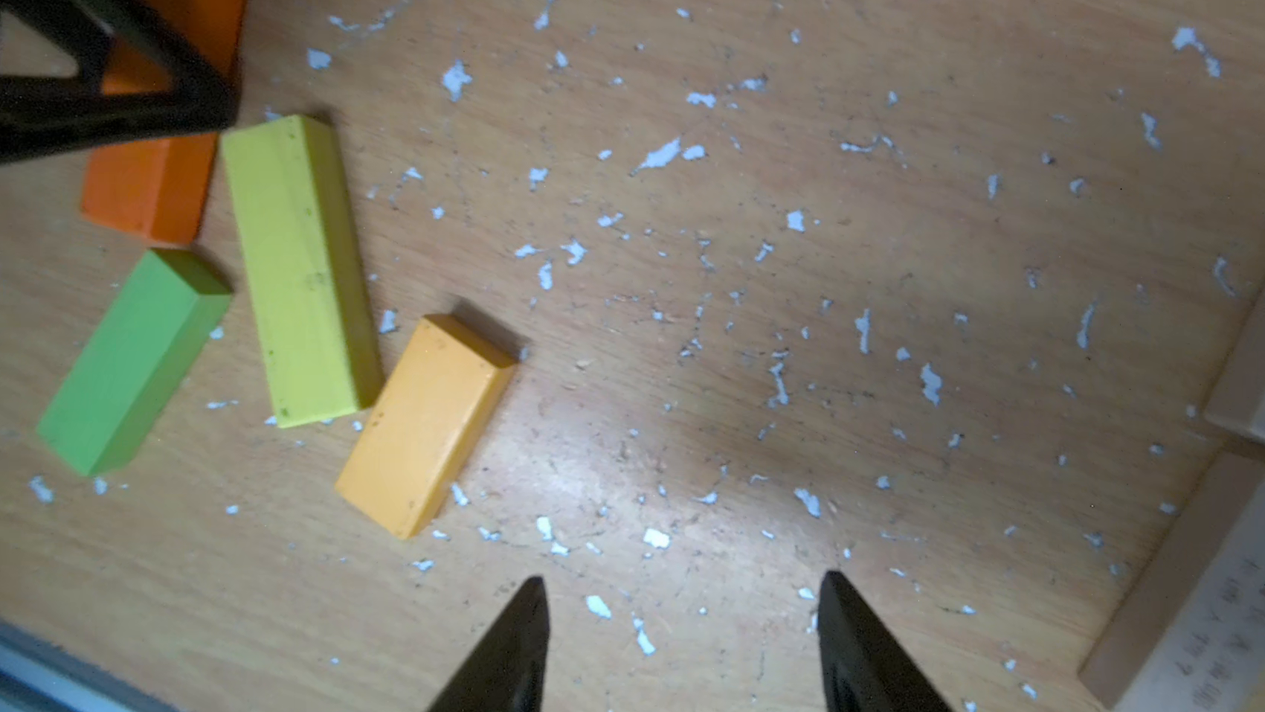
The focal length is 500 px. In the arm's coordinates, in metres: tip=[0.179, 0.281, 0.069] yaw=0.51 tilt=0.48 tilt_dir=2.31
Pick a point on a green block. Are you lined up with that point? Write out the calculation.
Green block: pixel (131, 362)
Spot straight below the gripper: (694, 490)
Gap right in the picture ~ -0.189 m
Gap up in the picture ~ 0.036 m
Picture right, in the arm's axes = (cos(yaw), sin(yaw)) = (cos(0.51), sin(0.51)) = (0.873, 0.488)
Picture up, in the arm's axes = (-sin(yaw), cos(yaw)) = (-0.488, 0.873)
Move = gap right * picture right + gap up * picture up = -0.189 * (0.873, 0.488) + 0.036 * (-0.488, 0.873) = (-0.183, -0.061) m
New position = tip + move = (0.179, 0.281) + (-0.183, -0.061) = (-0.004, 0.220) m
Distance to move = sqrt((-0.183)**2 + (-0.061)**2) = 0.193 m
Lined up (within 0.02 m)? 0.193 >= 0.02, so no
